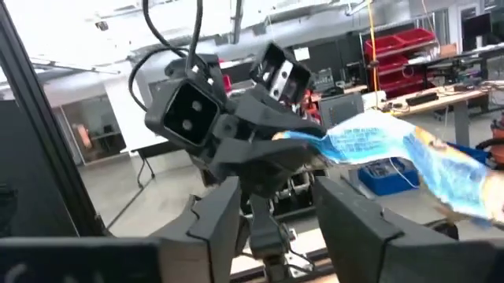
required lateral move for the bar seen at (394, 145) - Right.
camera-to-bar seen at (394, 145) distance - 5.4 in.
